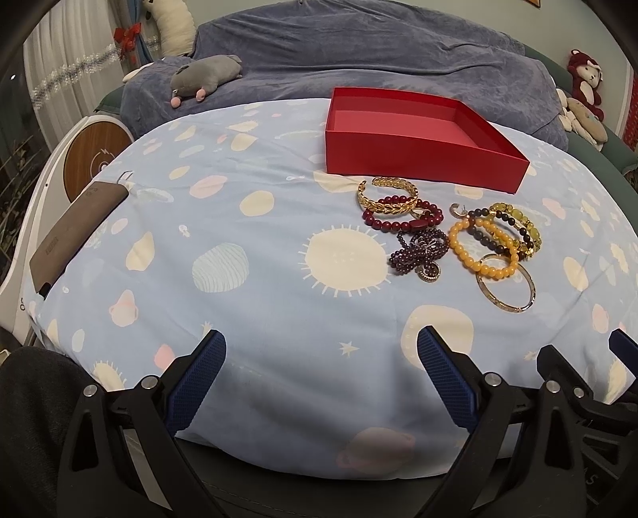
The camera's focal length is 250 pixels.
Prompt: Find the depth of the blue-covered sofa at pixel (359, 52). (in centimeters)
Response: 90.6 cm

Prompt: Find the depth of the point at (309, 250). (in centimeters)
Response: 18.5 cm

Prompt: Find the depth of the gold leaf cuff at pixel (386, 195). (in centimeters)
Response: 22.4 cm

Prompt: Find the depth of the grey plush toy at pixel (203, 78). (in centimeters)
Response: 77.3 cm

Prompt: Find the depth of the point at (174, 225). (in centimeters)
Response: 21.3 cm

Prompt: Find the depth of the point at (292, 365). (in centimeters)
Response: 13.2 cm

